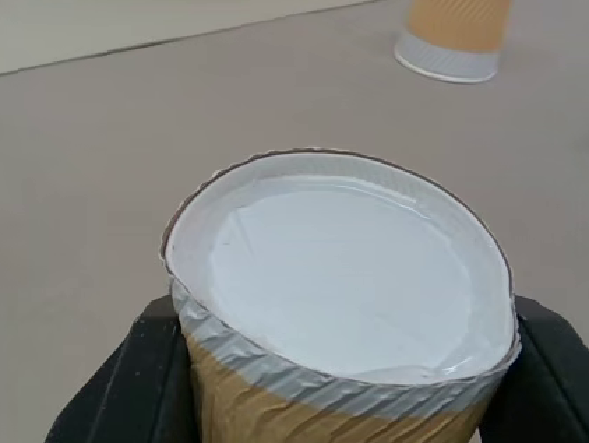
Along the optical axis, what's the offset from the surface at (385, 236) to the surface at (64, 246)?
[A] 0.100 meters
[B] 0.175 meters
A
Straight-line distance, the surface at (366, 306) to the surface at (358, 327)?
0.005 meters
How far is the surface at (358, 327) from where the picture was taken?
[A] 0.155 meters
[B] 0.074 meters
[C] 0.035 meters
B
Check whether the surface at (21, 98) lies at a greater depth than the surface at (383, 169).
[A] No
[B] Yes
B
